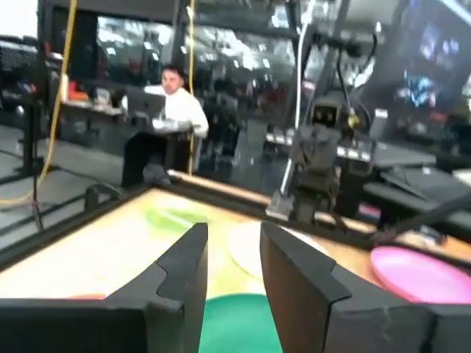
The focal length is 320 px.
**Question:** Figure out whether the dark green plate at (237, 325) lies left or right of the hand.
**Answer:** right

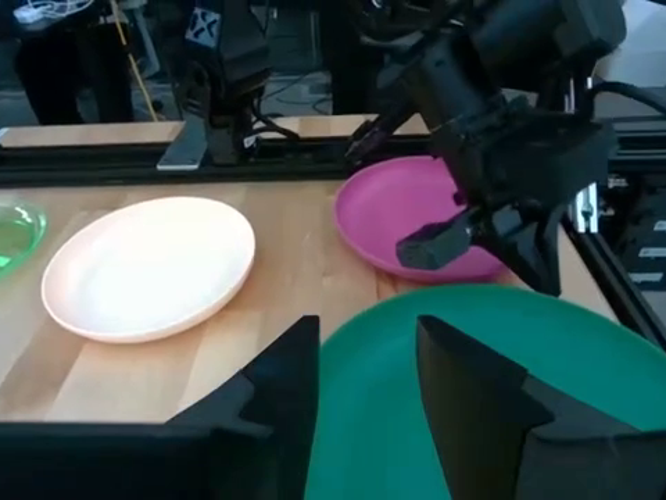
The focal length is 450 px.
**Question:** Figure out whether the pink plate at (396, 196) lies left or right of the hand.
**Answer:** right

